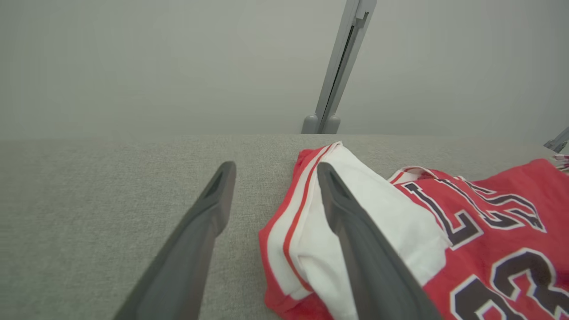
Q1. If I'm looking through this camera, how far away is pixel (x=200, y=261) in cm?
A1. 6.5

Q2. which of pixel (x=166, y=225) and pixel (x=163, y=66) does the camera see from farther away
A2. pixel (x=163, y=66)

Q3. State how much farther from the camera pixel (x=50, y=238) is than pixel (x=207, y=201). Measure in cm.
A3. 7.2

